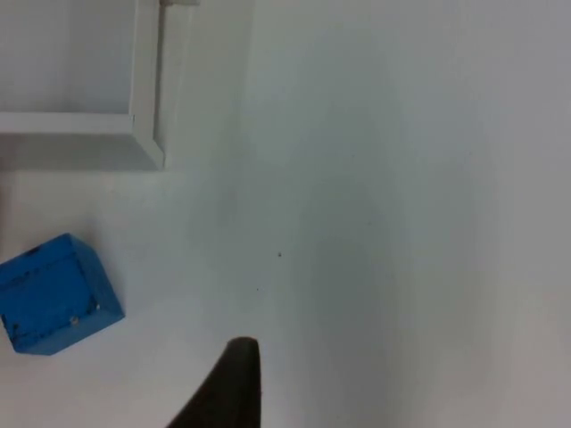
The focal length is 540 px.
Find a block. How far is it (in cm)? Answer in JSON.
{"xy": [56, 295], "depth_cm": 30.0}
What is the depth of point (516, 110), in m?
0.383
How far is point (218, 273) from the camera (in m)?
0.352
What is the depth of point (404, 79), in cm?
38.8
